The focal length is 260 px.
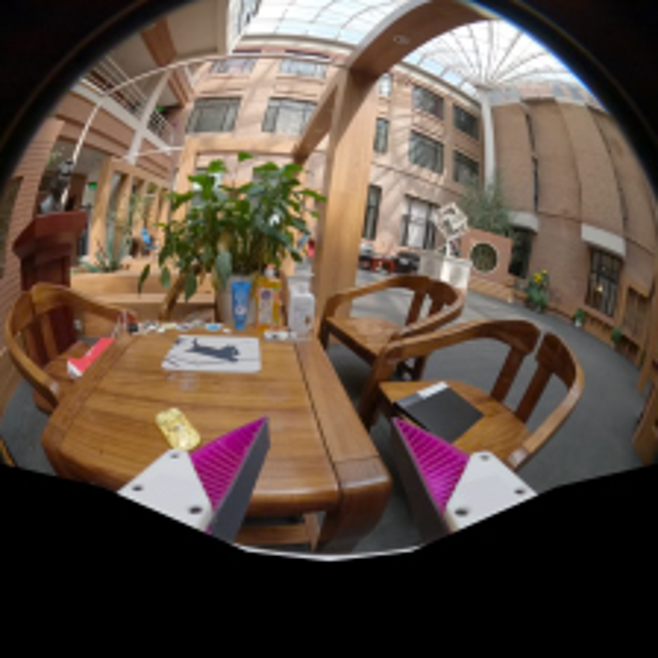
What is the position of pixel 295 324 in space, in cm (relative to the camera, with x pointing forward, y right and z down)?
(85.7, -11.4, -1.2)

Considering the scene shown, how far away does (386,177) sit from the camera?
6639 millimetres

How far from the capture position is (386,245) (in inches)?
291.81

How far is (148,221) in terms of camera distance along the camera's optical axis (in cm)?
487.3

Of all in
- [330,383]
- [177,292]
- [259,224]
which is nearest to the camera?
[330,383]

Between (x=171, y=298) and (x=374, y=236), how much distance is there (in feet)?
23.03

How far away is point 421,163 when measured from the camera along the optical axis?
6.54 metres

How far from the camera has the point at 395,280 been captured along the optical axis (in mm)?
1730

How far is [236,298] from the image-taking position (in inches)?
31.18

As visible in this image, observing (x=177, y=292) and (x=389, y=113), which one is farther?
(x=389, y=113)

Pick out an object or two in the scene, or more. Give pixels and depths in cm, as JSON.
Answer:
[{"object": "plant", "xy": [230, 212], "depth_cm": 111.3}, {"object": "wooden table", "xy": [133, 412], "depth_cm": 36.3}, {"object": "pale sheet", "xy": [212, 359], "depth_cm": 60.7}, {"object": "wooden chair", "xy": [500, 383], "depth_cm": 91.6}]

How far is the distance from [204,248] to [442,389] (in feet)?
3.99

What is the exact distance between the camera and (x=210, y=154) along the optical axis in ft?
12.82

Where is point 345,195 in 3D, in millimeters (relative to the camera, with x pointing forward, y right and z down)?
(1739, 117, -991)

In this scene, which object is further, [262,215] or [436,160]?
[436,160]

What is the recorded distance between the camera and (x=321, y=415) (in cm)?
47.7

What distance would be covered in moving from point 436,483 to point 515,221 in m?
9.23

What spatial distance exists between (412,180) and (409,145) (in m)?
1.24
